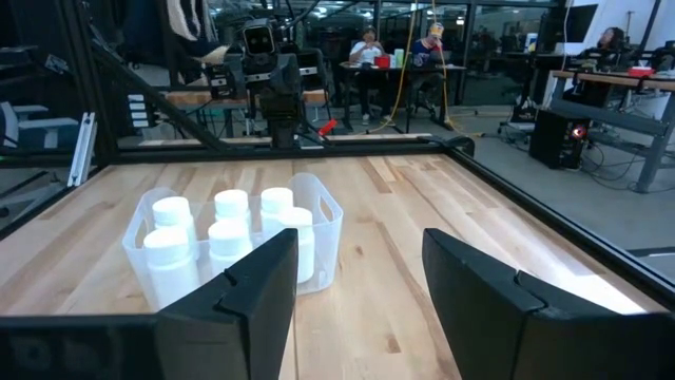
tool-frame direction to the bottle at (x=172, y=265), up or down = down
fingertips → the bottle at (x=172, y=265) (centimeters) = 22.9
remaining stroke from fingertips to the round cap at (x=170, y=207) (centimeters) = 17.3
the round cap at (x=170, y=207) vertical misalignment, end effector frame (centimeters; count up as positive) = -6.1
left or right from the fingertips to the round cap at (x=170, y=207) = left
